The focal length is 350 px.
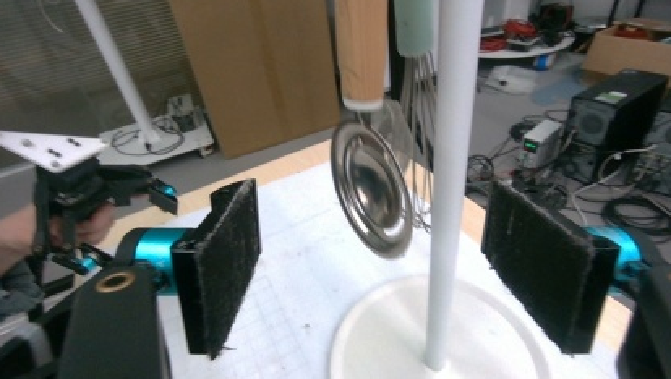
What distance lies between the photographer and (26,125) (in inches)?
84.93

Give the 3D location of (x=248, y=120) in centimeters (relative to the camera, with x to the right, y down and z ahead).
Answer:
(-48.2, -38.4, 196.1)

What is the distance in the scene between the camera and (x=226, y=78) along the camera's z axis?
181.0cm

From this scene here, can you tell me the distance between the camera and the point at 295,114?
2.055 metres

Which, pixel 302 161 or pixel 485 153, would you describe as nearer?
pixel 302 161

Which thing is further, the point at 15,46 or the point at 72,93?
the point at 72,93

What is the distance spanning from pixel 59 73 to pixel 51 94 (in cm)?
14.4

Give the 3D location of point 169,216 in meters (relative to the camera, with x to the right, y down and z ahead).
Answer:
(-0.292, 0.047, 0.619)

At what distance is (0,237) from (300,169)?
43.6cm

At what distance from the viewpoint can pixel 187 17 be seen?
5.259ft

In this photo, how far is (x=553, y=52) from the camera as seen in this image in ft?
7.953

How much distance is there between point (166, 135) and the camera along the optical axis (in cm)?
216.6

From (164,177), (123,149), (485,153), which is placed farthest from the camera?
(123,149)

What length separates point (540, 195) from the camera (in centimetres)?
139.9

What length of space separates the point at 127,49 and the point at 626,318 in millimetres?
2552

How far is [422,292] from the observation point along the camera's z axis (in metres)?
0.407

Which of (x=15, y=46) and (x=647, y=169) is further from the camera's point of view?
(x=15, y=46)

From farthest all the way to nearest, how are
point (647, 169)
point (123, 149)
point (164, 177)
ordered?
point (123, 149), point (164, 177), point (647, 169)

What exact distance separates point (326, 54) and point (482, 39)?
1.296 metres

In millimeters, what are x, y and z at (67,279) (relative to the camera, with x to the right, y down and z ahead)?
(-1059, 355, 1382)

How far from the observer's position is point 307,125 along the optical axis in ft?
6.963

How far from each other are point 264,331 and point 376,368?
5.37 inches

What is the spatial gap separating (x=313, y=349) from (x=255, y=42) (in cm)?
171.3
